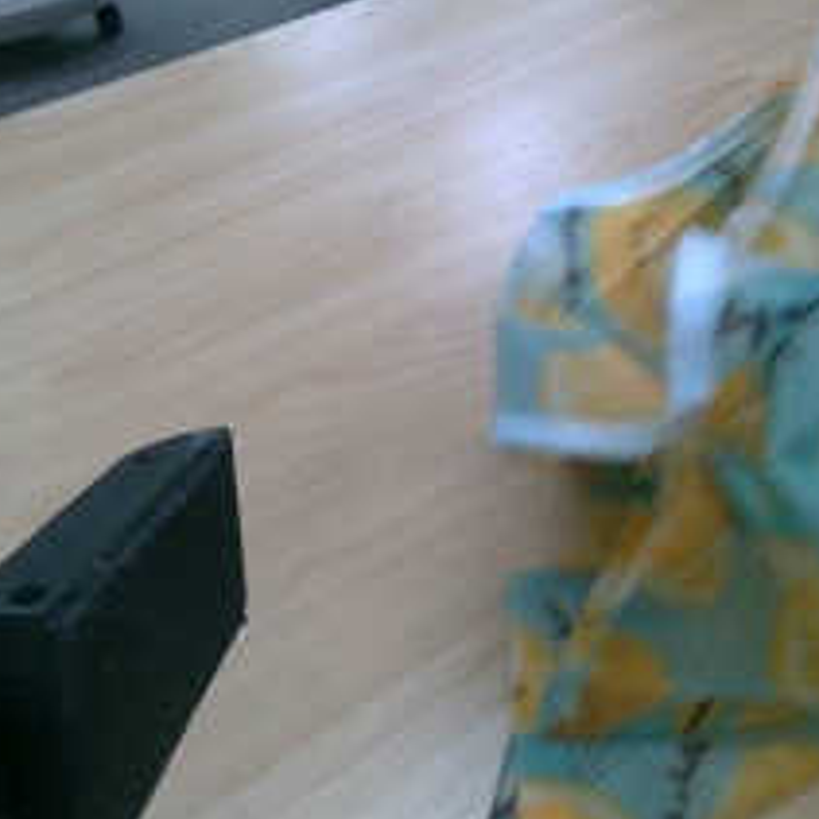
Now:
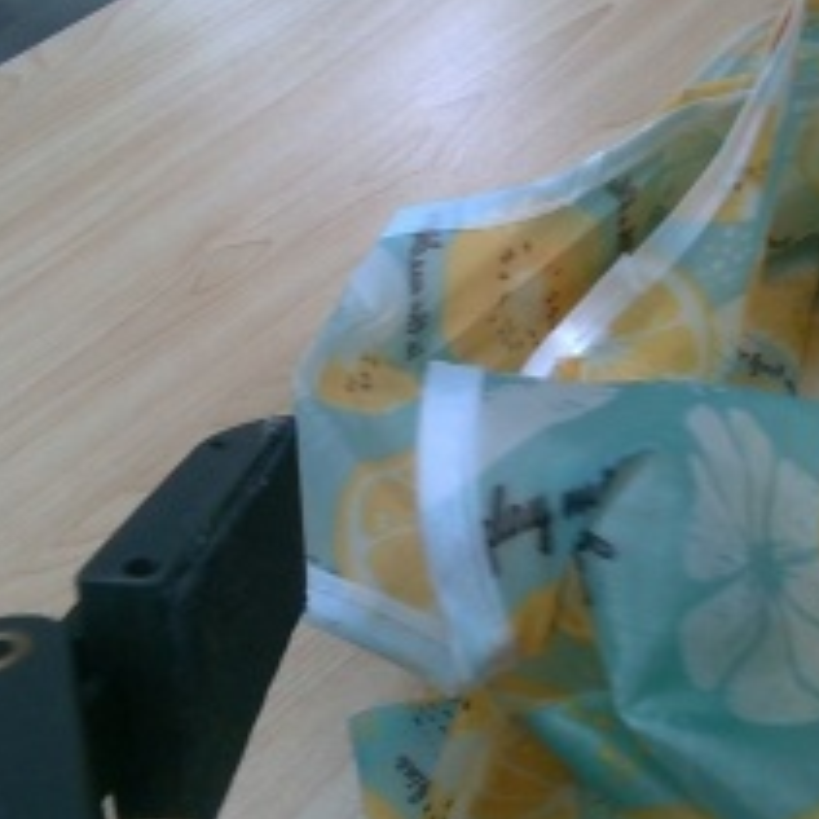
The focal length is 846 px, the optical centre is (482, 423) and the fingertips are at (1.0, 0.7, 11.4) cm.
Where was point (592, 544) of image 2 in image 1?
[785, 350]
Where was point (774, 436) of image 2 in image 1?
out of view
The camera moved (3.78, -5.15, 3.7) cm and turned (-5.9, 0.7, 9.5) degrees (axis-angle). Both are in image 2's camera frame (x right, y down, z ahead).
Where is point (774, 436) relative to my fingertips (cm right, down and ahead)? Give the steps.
In image 1: out of view, so can't triangulate
Estimated depth ≈ 11.2 cm
Right of the camera = (x - centre x) * depth / focal length = (774 - 482) * 11.2 / 846 = 3.9 cm
Down from the camera = (y - centre y) * depth / focal length = (436 - 423) * 11.2 / 846 = 0.2 cm
From the fingertips = (right, down, depth) - fingertips = (3.9, 0.2, 11.2) - (1.0, 0.7, 11.4) = (2.9, -0.5, -0.2) cm
Would the fingertips close on that exact spot? maybe
